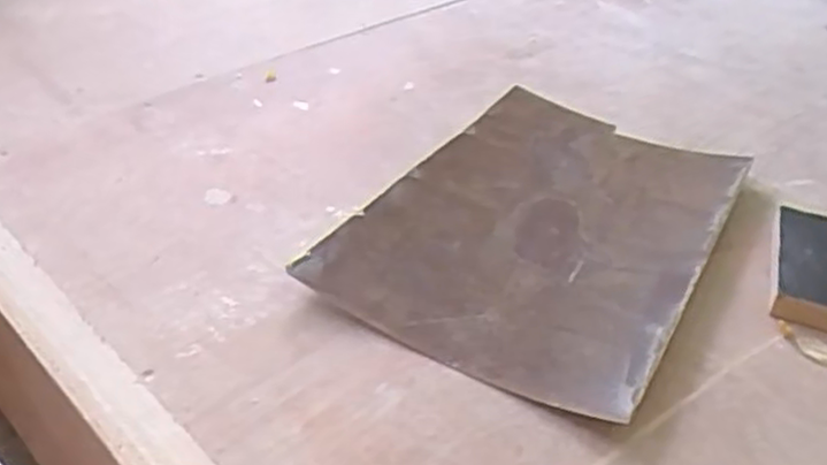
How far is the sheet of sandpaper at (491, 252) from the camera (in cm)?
65.6
